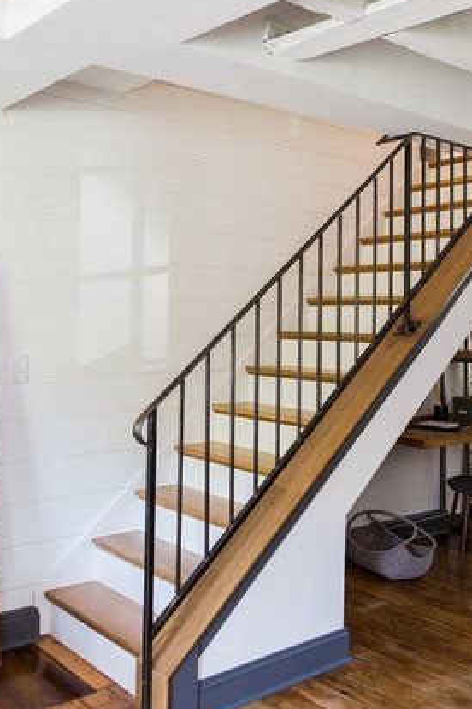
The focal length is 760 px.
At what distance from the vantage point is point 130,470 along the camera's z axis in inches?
143

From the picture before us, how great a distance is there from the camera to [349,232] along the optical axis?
4.64 metres

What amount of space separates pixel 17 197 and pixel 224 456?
1455mm

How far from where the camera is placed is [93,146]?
3423mm

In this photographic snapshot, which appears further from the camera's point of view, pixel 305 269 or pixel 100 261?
pixel 305 269

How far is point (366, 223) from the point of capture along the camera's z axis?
4.78 metres

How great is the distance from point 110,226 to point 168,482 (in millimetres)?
1289

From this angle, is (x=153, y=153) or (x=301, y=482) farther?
(x=153, y=153)

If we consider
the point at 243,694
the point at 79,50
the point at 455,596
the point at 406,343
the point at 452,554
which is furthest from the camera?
the point at 452,554

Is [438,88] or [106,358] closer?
[438,88]

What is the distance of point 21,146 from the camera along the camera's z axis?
3.22m

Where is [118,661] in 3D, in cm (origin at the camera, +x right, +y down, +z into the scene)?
(-44, 116, 296)

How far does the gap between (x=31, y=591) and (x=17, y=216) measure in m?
1.62

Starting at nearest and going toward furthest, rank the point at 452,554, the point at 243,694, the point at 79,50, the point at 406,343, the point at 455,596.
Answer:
the point at 79,50, the point at 243,694, the point at 406,343, the point at 455,596, the point at 452,554

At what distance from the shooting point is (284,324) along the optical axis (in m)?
4.34

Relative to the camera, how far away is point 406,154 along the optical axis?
10.8 feet

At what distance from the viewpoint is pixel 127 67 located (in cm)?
244

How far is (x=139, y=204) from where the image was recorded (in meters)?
3.58

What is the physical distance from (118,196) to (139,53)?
126 centimetres

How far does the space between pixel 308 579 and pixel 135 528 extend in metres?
1.04

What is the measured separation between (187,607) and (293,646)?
463 mm

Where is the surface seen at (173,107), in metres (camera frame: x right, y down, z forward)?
(-0.31, -1.22, 3.67)

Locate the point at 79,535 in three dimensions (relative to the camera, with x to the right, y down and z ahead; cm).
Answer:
(-71, 81, 349)
